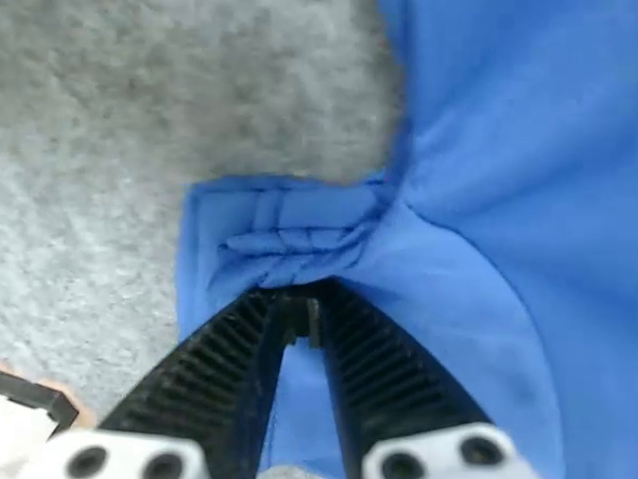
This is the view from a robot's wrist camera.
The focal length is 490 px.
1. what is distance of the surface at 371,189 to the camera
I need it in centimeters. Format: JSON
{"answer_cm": 11}
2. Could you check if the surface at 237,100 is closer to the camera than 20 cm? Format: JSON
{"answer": true}
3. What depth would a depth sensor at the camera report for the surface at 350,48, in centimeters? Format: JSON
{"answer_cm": 9}
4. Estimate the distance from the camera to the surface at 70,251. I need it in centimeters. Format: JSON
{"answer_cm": 13}
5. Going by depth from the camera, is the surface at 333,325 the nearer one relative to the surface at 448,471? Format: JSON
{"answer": false}
